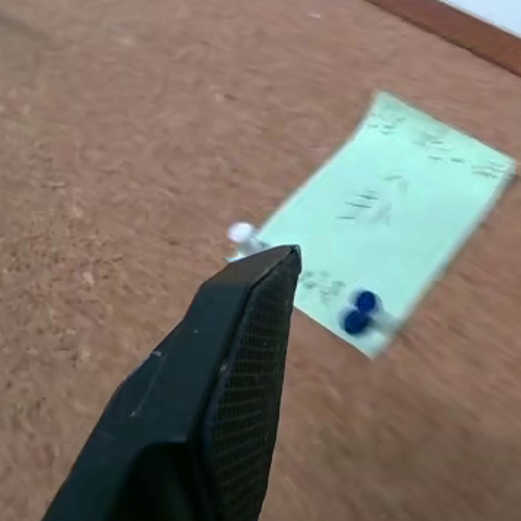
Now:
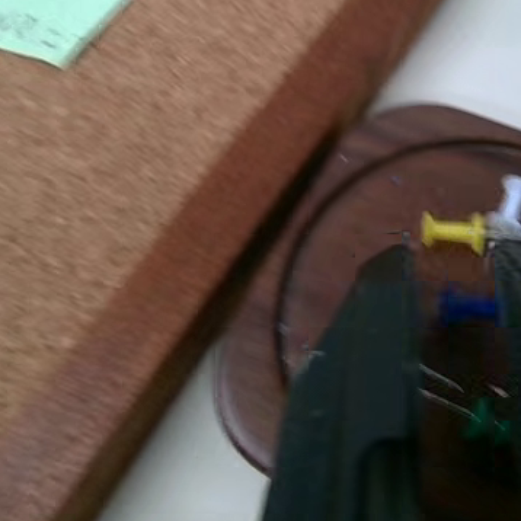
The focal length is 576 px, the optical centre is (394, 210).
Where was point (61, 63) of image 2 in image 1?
[367, 349]
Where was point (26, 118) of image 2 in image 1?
[332, 414]
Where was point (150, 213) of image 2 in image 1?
out of view
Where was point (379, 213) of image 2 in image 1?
out of view
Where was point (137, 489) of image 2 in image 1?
out of view
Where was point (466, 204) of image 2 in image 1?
out of view
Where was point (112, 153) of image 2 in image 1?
[421, 487]
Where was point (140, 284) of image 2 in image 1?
out of view
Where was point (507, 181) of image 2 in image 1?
out of view
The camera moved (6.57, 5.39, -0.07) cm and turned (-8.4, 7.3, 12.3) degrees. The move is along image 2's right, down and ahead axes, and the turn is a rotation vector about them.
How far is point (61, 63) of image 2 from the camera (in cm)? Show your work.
In image 1: (367, 349)
Lens distortion: small
Corrected for the turn = (367, 349) rotated by (8.4, -7.3, -12.3) degrees = (316, 274)
Parallax in x = 316 − 61 = 255 px
Pixels from centre = 316 − 394 = -78 px
Depth = (focal length × move right − pixels from centre × move ahead) ÷ parallax = (576 × 6.57 − (-78) × (-0.07)) ÷ 255 = (3784.32 − 5.46) ÷ 255 = 3778.86 ÷ 255 = 14.8 cm
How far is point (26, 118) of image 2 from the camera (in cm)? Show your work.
In image 1: (332, 414)
Lens distortion: small
Corrected for the turn = (332, 414) rotated by (8.4, -7.3, -12.3) degrees = (296, 342)
Parallax in x = 296 − 26 = 270 px
Pixels from centre = 296 − 394 = -98 px
Depth = (focal length × move right − pixels from centre × move ahead) ÷ parallax = (576 × 6.57 − (-98) × (-0.07)) ÷ 270 = (3784.32 − 6.86) ÷ 270 = 3777.46 ÷ 270 = 14.0 cm
